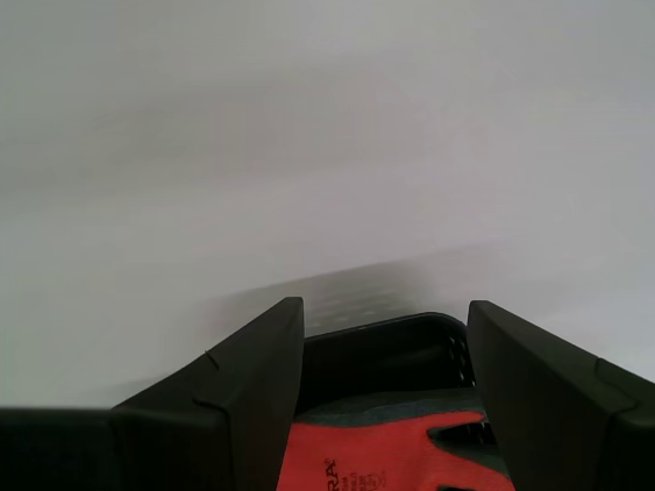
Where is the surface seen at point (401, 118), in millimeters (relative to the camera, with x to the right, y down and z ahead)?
(52, -89, 310)

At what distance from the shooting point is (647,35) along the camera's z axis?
308 millimetres

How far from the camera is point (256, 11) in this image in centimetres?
31.4

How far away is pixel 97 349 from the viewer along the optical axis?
31.1cm

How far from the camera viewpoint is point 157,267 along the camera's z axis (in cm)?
31.1

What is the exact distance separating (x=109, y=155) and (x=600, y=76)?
1.148ft

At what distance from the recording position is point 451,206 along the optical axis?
0.307 m

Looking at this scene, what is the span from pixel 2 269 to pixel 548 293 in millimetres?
375

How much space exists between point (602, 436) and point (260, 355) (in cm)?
5.0

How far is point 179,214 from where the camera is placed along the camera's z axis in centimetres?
31.2

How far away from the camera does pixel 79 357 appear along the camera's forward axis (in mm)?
311

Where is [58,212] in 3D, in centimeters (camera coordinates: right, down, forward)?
(-18.4, -2.3, 31.5)

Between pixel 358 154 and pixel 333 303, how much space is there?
0.340 ft

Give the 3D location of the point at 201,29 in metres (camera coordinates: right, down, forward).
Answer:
(-0.088, -0.152, 0.315)

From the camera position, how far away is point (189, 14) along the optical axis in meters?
0.315

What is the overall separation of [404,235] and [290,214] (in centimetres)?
7.9

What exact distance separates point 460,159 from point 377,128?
6.1cm

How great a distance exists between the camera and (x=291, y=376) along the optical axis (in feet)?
0.297

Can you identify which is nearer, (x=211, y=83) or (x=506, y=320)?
(x=506, y=320)
